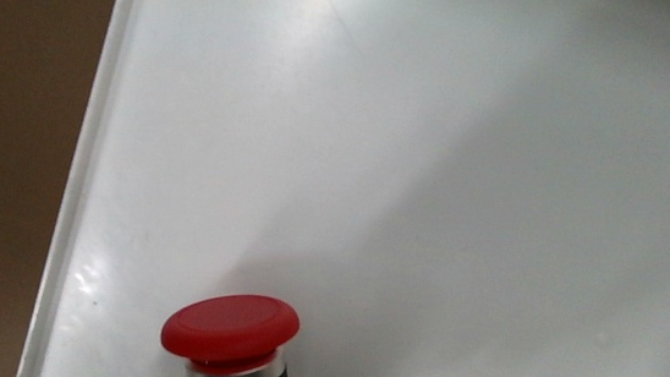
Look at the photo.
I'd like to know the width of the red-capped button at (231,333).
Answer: 3.8cm
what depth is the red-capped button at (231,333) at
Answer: 12.6cm
